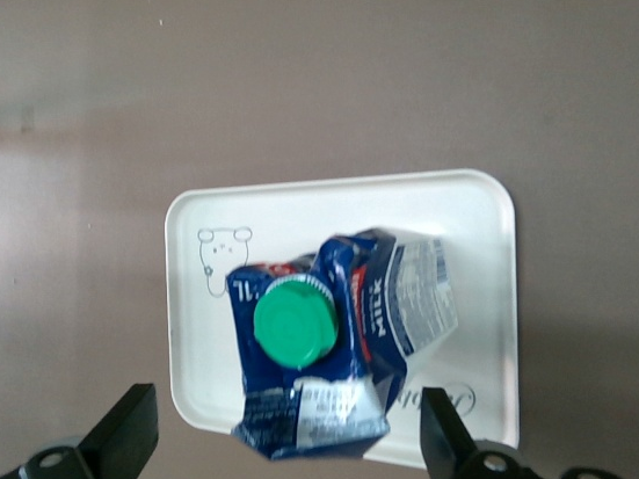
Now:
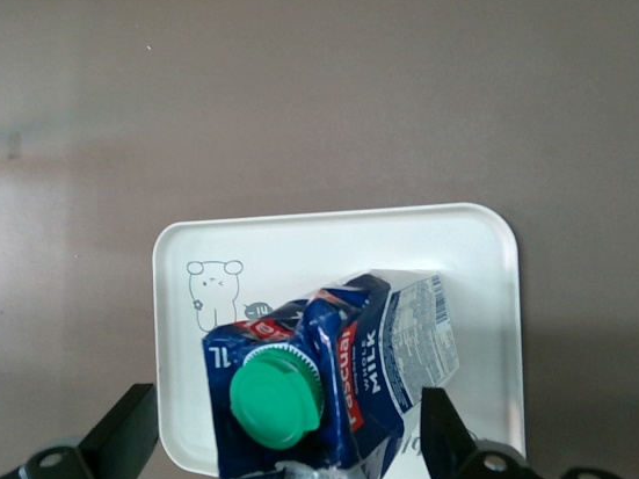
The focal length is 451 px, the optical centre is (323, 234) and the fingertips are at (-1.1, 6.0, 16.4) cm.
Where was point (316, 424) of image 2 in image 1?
[333, 341]
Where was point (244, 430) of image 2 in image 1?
[266, 353]
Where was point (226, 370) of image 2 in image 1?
[249, 303]
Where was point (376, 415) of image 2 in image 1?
[382, 355]
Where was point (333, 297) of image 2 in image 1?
[345, 239]
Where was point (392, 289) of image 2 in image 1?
[397, 242]
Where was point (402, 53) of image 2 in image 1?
[407, 28]
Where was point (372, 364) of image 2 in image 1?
[379, 310]
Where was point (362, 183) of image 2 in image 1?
[368, 153]
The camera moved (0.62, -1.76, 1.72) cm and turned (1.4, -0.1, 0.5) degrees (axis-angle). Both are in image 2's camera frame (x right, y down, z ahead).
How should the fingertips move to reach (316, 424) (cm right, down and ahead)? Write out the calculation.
In image 1: (333, 341)
Lens distortion: small
With the camera's turn undone = (333, 341) rotated by (-1.4, 0.1, -0.5) degrees = (335, 353)
Parallax in y = 353 - 424 = -71 px
Pixels from centre = 353 - 234 = 119 px
Depth = (focal length * move down - pixels from centre * move ahead) / parallax = (451 * (-1.76) - 119 * 1.72) / (-71) = (-793.76 - 204.68) / (-71) = -998.44 / (-71) = 14.1 cm
Right of the camera = (x - centre x) * depth / focal length = (316 - 323) * 14.1 / 451 = -0.2 cm
Down from the camera = (y - centre y) * depth / focal length = (424 - 234) * 14.1 / 451 = 5.9 cm
From the fingertips = (right, down, depth) - fingertips = (-0.2, 5.9, 14.1) - (-1.1, 6.0, 16.4) = (0.9, -0.1, -2.3) cm
Between the fingers? yes
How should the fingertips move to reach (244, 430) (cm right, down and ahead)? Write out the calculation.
In image 1: (266, 353)
Lens distortion: small
With the camera's turn undone = (266, 353) rotated by (-1.4, 0.1, -0.5) degrees = (268, 365)
Parallax in y = 365 - 430 = -65 px
Pixels from centre = 365 - 234 = 131 px
Depth = (focal length * move down - pixels from centre * move ahead) / parallax = (451 * (-1.76) - 131 * 1.72) / (-65) = (-793.76 - 225.32) / (-65) = -1019.08 / (-65) = 15.7 cm
Right of the camera = (x - centre x) * depth / focal length = (244 - 323) * 15.7 / 451 = -2.8 cm
Down from the camera = (y - centre y) * depth / focal length = (430 - 234) * 15.7 / 451 = 6.8 cm
From the fingertips = (right, down, depth) - fingertips = (-2.8, 6.8, 15.7) - (-1.1, 6.0, 16.4) = (-1.7, 0.8, -0.7) cm
Between the fingers? yes
